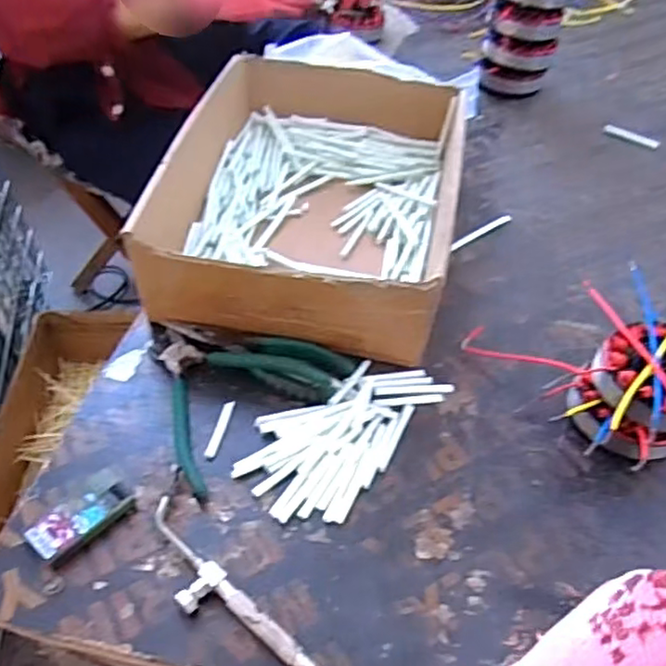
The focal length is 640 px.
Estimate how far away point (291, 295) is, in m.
0.551
